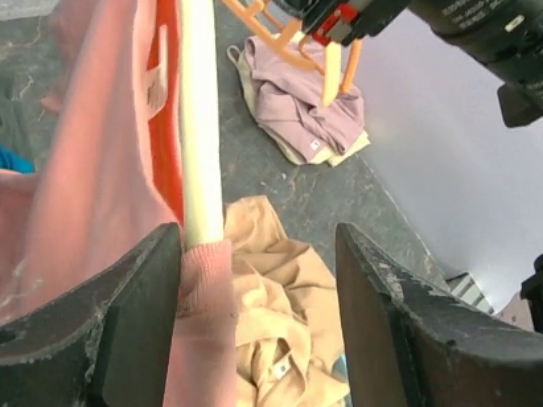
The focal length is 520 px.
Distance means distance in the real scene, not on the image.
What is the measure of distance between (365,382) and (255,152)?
749 mm

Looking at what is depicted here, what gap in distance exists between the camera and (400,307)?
88 mm

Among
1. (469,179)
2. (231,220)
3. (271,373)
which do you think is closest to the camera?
(271,373)

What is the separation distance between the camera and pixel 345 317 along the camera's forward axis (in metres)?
0.126

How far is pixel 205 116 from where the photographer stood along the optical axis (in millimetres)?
167

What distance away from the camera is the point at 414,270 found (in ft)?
2.984

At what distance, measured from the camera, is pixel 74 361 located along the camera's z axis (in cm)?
6.6

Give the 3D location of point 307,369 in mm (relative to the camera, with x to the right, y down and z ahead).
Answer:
(38, 177, 568)

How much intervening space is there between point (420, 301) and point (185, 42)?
4.77 inches

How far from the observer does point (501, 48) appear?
0.203m

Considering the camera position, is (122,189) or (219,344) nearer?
(219,344)

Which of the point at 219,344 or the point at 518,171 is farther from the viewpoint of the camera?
the point at 518,171

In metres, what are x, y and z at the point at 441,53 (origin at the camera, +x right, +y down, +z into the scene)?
(0.286, -0.252, 0.848)

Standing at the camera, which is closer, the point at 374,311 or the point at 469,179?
the point at 374,311

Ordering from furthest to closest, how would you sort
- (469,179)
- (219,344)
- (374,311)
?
(469,179) → (219,344) → (374,311)

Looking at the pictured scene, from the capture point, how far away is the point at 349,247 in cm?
12.2

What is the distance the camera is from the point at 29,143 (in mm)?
651

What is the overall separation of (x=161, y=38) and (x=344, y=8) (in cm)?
6.8

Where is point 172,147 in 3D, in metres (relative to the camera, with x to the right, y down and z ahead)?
(-0.035, -0.020, 0.179)

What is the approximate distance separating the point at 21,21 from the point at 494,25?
721mm

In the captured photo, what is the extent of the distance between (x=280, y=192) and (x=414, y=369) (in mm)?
762

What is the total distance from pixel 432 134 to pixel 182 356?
83.8 cm

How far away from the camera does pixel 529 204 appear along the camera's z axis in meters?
0.849
